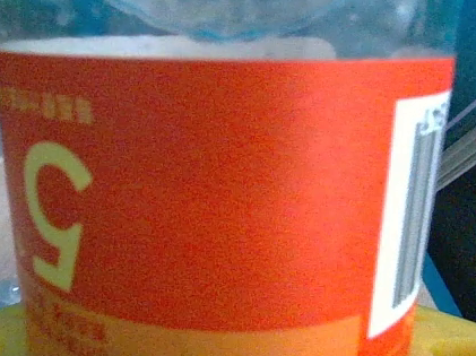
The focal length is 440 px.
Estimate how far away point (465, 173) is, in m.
0.773
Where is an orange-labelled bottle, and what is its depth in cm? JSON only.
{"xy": [222, 199], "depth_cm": 4.7}
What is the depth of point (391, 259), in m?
0.054
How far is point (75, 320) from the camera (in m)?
0.053
